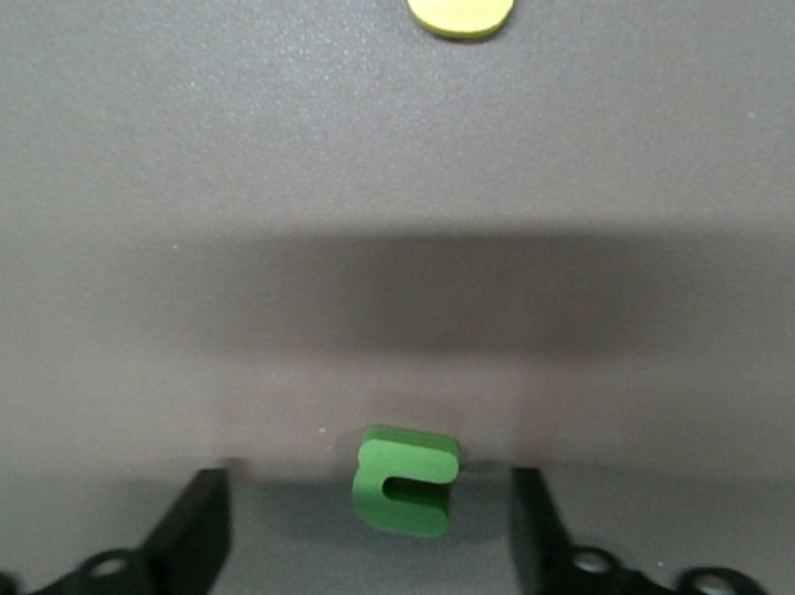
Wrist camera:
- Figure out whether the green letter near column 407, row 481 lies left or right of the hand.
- right
